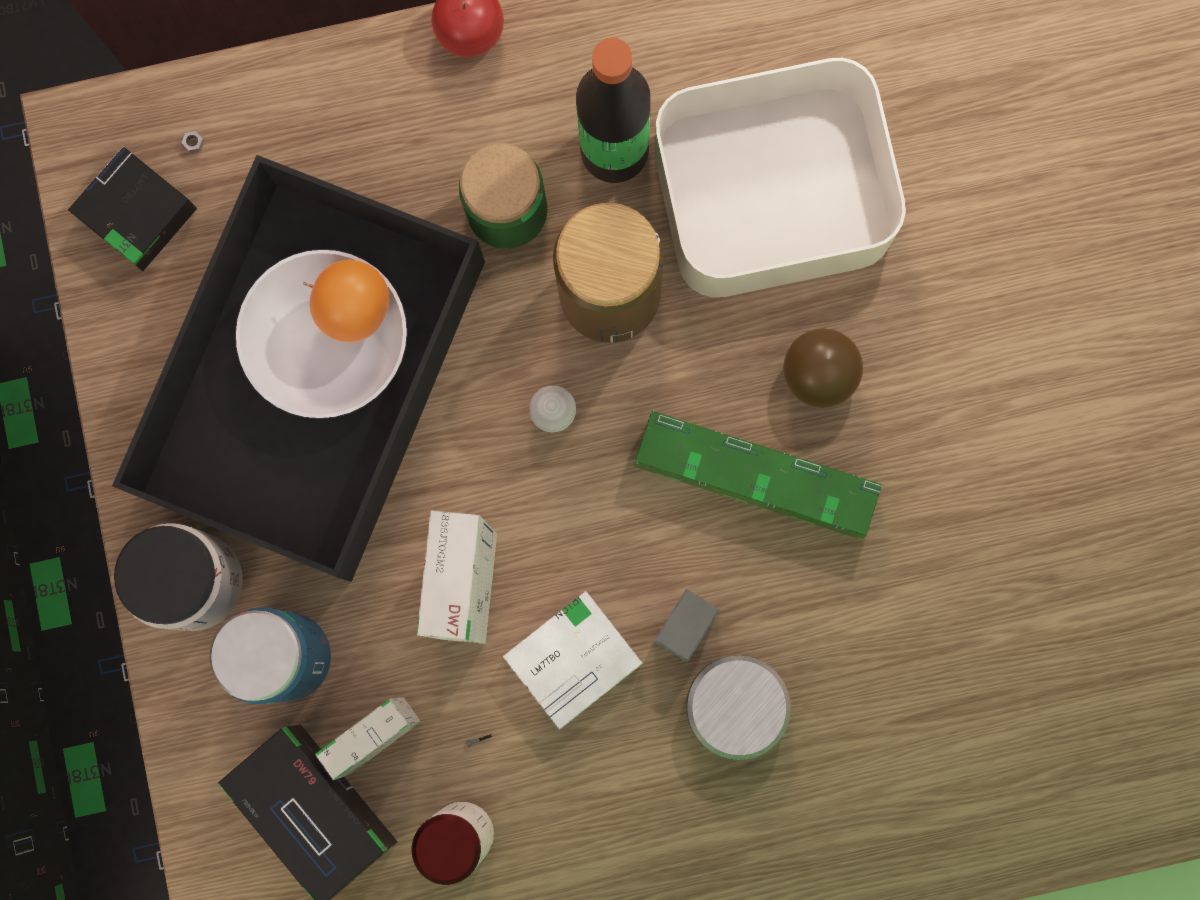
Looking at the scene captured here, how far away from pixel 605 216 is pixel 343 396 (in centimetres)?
28.9

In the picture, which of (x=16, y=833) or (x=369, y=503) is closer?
(x=369, y=503)

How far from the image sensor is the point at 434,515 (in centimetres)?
130.2

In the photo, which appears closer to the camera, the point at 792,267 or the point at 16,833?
the point at 792,267

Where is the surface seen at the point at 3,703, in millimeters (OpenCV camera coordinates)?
(-716, 304, 2077)

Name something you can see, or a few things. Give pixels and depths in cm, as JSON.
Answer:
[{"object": "box", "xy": [758, 475], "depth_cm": 144.0}]

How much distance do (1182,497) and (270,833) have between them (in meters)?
0.807

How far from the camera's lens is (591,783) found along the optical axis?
4.754 ft

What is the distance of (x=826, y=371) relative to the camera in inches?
56.05

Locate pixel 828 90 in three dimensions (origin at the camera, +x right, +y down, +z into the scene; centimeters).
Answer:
(20.1, -31.6, 151.9)

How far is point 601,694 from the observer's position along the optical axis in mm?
1432

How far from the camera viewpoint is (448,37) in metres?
1.487

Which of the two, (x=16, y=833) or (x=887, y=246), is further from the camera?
(x=16, y=833)

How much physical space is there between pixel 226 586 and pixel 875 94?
26.56 inches

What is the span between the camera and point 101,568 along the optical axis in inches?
88.28

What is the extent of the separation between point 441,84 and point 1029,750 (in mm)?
765

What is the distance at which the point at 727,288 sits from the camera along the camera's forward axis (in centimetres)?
146.7

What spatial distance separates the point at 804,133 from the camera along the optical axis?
1.515 metres
